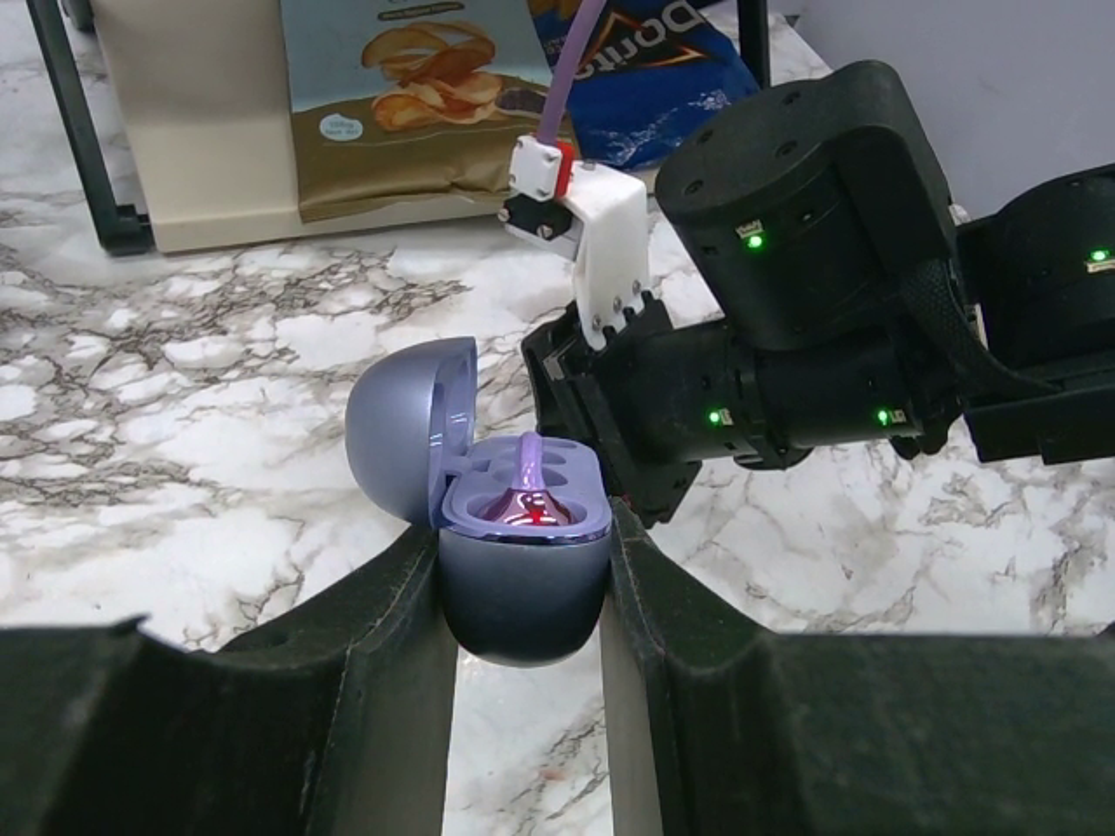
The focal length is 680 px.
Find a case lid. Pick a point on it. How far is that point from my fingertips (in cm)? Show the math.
Where the fingertips would meet: pixel (532, 512), depth ~ 14.9 cm
Case lid: pixel (412, 404), depth ~ 11.0 cm
Ahead = object depth - fingertip depth = 11.0 - 14.9 = -3.9 cm
Right of the fingertips ~ -1.8 cm
Down from the fingertips ~ -2.2 cm
Straight-line distance = sqrt(ahead**2 + right**2 + down**2) = sqrt((-3.9)**2 + (-1.8)**2 + (-2.2)**2) = 4.8 cm
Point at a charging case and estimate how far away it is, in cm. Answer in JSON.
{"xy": [525, 587], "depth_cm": 9.4}
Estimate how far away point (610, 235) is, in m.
0.263
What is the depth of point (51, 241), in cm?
38.6
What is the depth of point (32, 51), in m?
0.457
